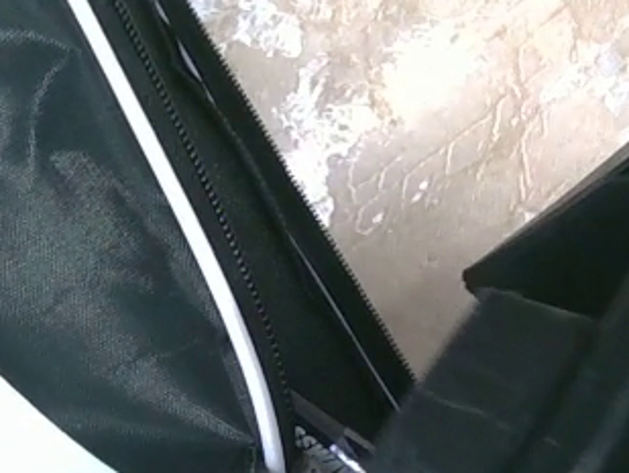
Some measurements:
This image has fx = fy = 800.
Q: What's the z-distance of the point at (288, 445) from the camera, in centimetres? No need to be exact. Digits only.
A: 13
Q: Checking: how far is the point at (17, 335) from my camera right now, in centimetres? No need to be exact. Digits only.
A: 16
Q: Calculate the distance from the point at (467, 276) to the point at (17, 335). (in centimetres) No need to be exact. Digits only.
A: 10
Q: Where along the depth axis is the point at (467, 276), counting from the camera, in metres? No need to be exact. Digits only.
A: 0.20
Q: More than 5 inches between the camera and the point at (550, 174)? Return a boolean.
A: True
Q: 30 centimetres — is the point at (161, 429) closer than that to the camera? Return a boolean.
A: True
